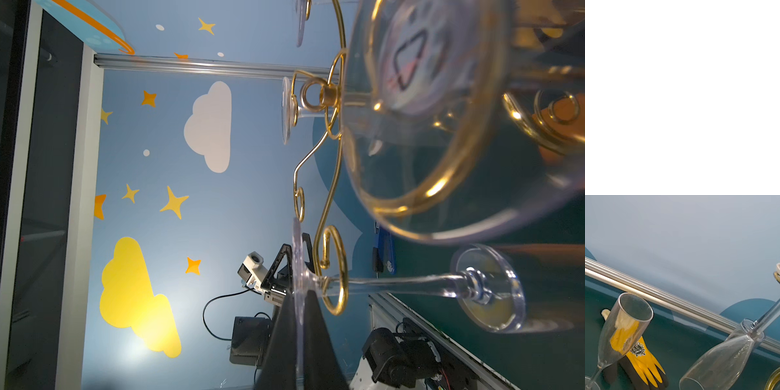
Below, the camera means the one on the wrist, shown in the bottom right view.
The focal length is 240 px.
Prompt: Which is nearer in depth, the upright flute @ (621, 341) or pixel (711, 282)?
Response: upright flute @ (621, 341)

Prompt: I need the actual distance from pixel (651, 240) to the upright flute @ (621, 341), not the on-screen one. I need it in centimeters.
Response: 32.8

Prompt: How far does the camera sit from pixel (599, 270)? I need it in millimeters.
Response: 578

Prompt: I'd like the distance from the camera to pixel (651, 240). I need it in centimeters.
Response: 60.5

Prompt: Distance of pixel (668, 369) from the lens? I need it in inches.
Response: 23.0

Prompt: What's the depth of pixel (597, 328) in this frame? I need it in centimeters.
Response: 53.7

